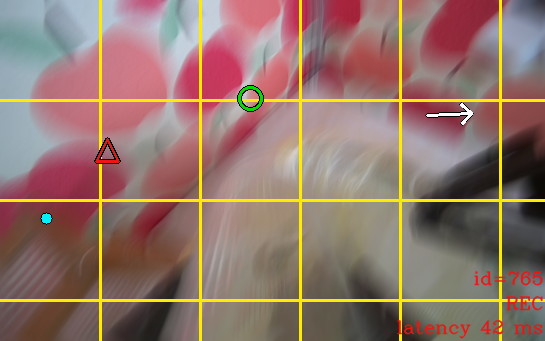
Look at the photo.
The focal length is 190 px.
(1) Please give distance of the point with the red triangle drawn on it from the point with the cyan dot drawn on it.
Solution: 8.2 inches.
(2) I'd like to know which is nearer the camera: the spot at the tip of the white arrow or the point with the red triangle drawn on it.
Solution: The point with the red triangle drawn on it.
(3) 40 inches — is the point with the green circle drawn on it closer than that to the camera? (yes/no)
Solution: Yes.
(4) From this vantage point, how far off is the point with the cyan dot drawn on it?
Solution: 6.3 inches.
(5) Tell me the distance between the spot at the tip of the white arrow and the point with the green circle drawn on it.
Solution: 22.1 inches.
